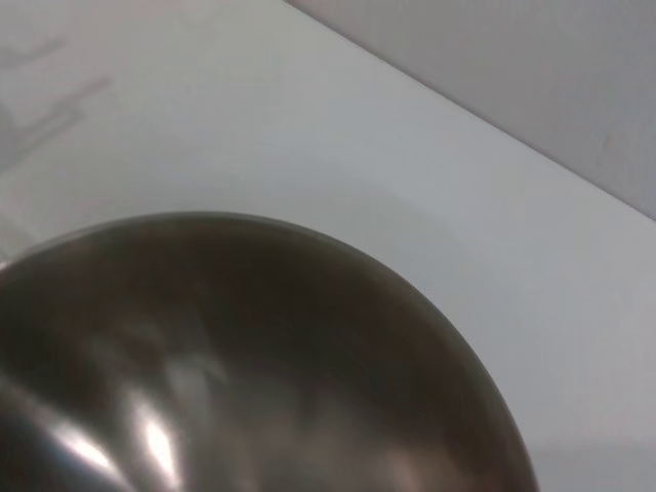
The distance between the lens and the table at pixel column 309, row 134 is thirty-seven centimetres.
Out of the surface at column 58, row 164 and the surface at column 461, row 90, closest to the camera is the surface at column 58, row 164.
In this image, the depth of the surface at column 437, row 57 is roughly thirty-nine centimetres.
